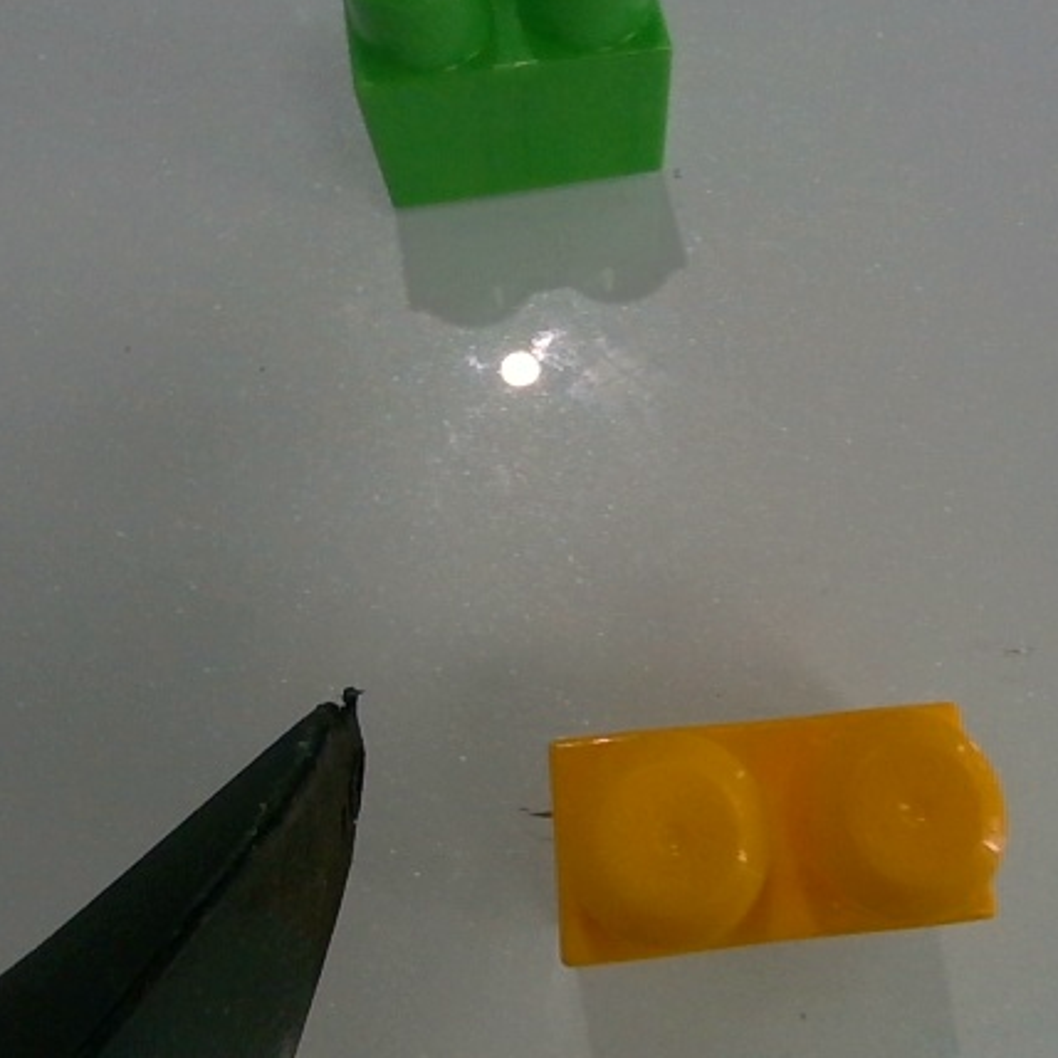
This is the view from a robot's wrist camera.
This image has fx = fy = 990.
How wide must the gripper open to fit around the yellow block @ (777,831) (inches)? ~1.2 inches
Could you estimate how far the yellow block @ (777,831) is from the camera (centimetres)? ~13.4 centimetres
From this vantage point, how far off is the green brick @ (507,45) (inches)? ~7.6 inches
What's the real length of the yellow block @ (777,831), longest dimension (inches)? ~2.3 inches
